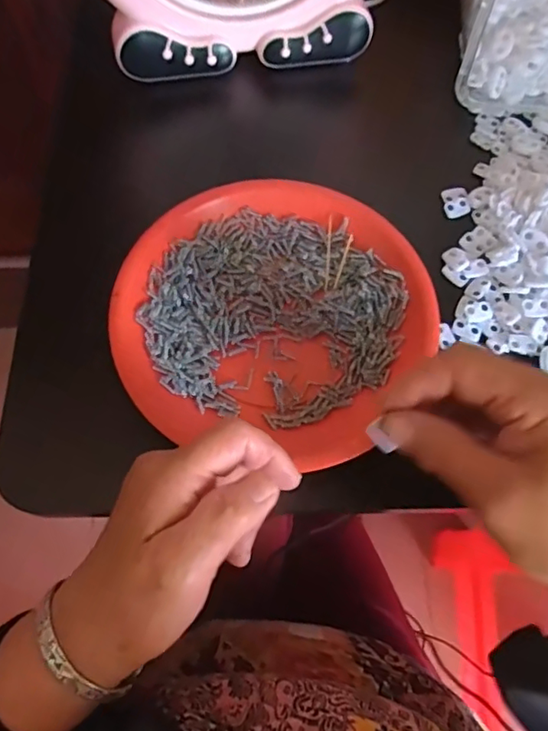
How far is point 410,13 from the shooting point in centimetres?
51.4

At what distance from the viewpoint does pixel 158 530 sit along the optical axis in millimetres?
225

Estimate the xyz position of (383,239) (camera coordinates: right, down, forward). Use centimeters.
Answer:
(7.2, -8.3, 37.0)

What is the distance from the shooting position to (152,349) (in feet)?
1.124

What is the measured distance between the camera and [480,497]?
0.766 ft

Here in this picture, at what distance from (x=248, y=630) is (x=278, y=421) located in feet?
0.500

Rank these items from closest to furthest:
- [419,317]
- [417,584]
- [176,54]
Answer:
[419,317] → [176,54] → [417,584]

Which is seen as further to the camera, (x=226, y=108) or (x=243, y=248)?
(x=226, y=108)

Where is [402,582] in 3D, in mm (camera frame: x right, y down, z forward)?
(228, 386, 1000)

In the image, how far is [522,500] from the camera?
0.732 feet

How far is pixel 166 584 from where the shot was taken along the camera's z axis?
0.700 ft

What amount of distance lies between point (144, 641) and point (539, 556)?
162 mm

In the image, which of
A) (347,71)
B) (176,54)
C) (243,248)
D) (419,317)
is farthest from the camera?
(347,71)

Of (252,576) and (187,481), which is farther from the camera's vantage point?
(252,576)

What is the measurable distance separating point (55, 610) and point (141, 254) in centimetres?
21.1

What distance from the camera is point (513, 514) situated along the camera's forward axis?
0.739 feet

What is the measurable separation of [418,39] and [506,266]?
0.276 meters

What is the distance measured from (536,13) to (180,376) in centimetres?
37.9

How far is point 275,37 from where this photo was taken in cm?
43.2

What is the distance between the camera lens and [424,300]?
34.8 centimetres

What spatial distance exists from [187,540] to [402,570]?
880 mm

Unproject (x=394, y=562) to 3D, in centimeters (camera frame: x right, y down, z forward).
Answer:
(21.7, 35.5, 101.4)

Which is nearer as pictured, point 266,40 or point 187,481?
point 187,481
